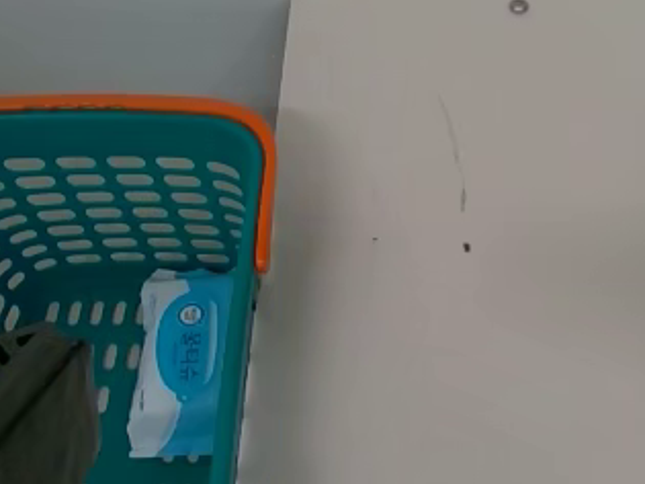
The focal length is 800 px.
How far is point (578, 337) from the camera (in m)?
0.477
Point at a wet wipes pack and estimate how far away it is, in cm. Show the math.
Position in the image: (185, 306)
Edge pixels: (169, 456), (188, 274)
Size in pixels = √((188 − 169)² + (456 − 274)²) = 183 px
Physical size ≈ 13.3 cm
Depth = focal length × physical size / size in pixels = 800 × 13.3 / 183 = 58.1 cm
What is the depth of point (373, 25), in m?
0.588
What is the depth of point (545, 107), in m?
0.553
